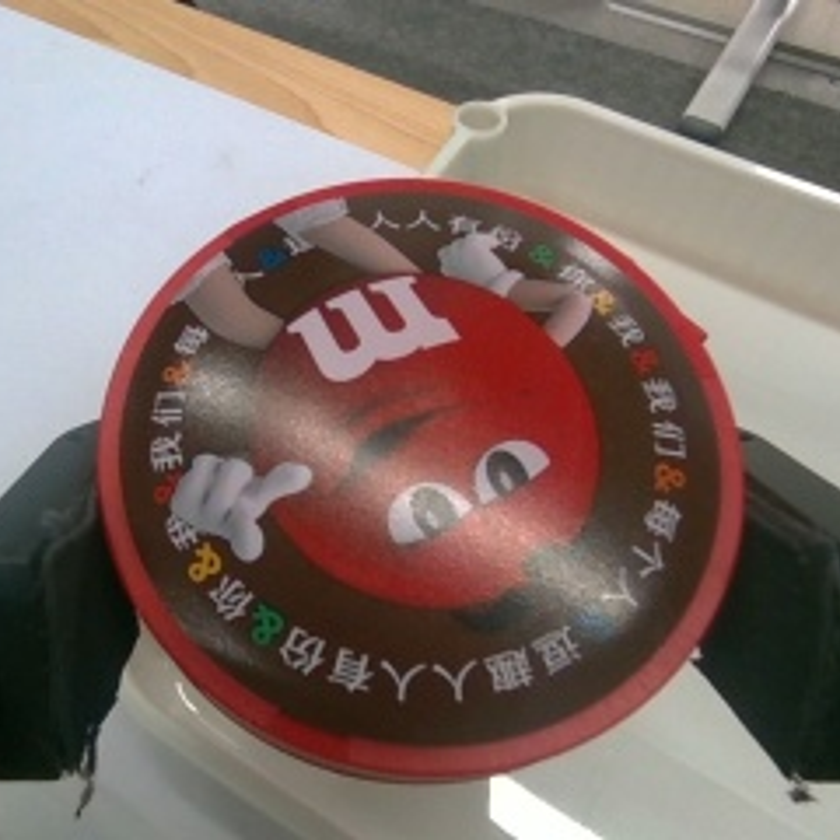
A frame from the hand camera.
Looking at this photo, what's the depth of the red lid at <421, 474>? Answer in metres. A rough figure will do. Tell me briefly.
The red lid at <421, 474> lies at roughly 0.08 m from the camera.

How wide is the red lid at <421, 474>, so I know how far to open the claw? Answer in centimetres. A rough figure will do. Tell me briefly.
To fit around the red lid at <421, 474>, the fingers should spread 6 cm.

